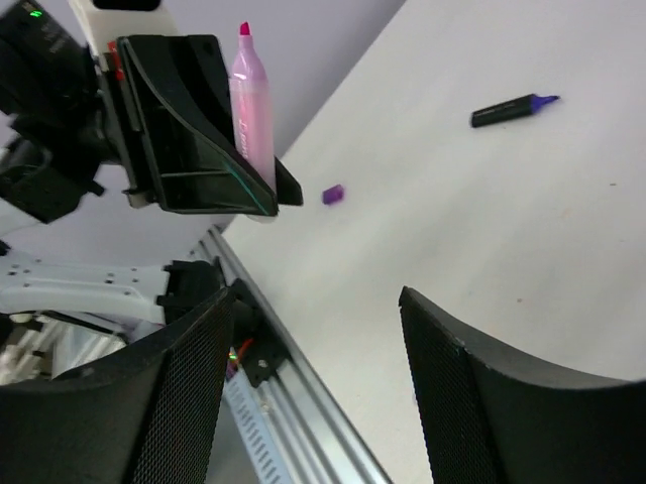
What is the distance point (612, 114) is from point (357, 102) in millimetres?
401

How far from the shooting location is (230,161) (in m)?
0.21

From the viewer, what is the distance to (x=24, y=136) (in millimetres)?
279

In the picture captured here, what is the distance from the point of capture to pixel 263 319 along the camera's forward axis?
576mm

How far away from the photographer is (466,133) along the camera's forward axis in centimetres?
50.3

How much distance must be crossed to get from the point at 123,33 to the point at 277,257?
1.453ft

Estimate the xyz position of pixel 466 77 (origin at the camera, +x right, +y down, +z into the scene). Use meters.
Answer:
(0.204, -0.233, 0.550)

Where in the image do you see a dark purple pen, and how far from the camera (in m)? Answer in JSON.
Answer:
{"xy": [513, 108], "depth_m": 0.455}

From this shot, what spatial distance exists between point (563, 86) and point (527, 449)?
0.50 m

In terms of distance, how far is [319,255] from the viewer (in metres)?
0.58

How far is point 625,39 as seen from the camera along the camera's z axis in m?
0.42

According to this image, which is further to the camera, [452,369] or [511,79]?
[511,79]

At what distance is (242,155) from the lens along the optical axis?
21.4 centimetres

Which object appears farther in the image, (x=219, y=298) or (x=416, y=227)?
(x=416, y=227)

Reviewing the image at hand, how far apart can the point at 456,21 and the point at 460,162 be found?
294mm

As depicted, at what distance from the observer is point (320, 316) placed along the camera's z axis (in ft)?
1.71

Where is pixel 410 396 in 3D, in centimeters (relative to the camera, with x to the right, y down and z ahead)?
(8.9, 15.3, 39.1)
